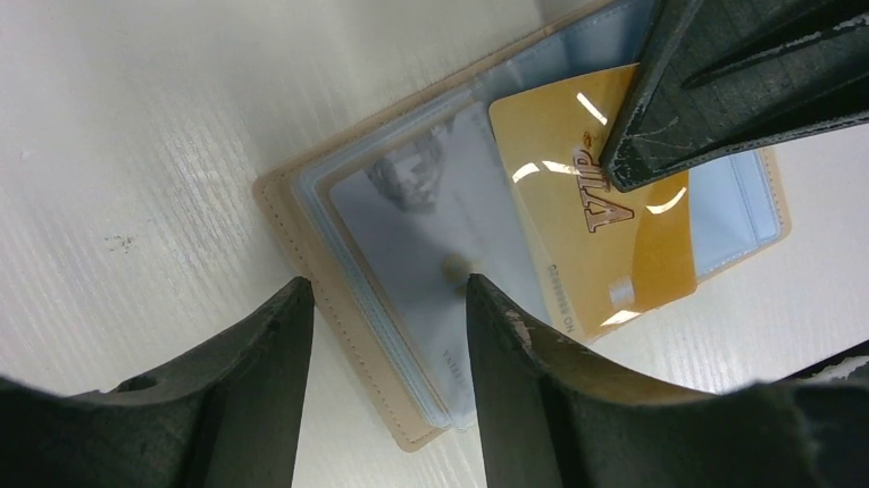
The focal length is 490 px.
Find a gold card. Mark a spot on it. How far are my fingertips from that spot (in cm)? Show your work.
Where the fingertips would meet: pixel (388, 287), depth ≈ 14.9 cm
Gold card: pixel (609, 236), depth ≈ 15.3 cm
Forward = object depth − fingertip depth = 15.3 − 14.9 = 0.4 cm
Right of the fingertips ≈ 6.9 cm
Down from the fingertips ≈ -1.5 cm
Total distance = √(forward² + right² + down²) = √(0.4² + 6.9² + (-1.5)²) = 7.1 cm
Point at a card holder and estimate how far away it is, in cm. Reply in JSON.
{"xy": [389, 207], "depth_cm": 14.4}
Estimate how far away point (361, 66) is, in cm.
14.4
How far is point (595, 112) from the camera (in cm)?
14.1
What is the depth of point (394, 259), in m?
0.147
